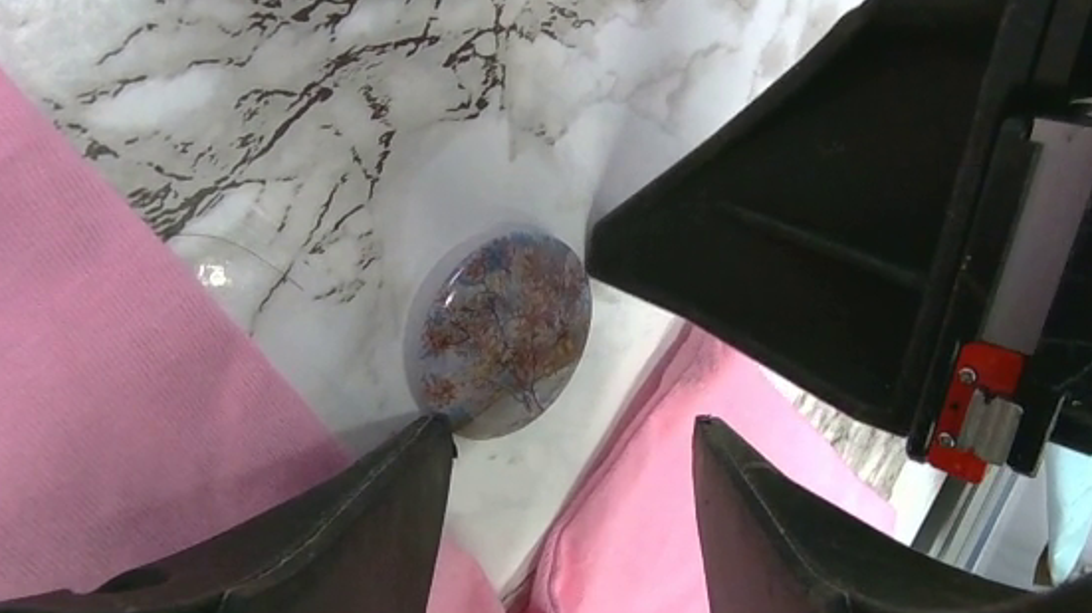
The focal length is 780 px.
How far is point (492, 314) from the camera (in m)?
0.152
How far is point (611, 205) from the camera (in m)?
0.177
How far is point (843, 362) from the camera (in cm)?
12.7
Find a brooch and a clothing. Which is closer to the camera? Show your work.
Brooch: at (498, 332), depth ≈ 15.3 cm
Clothing: at (78, 366), depth ≈ 10.4 cm
Comparison: 10.4 < 15.3
Answer: clothing
